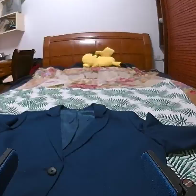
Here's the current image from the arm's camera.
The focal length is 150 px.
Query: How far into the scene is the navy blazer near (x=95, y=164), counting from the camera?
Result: 10.9 in
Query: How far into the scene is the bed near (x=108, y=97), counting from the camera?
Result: 30.2 in
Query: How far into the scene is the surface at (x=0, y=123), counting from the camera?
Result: 15.6 in
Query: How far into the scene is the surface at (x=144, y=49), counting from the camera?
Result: 72.9 in
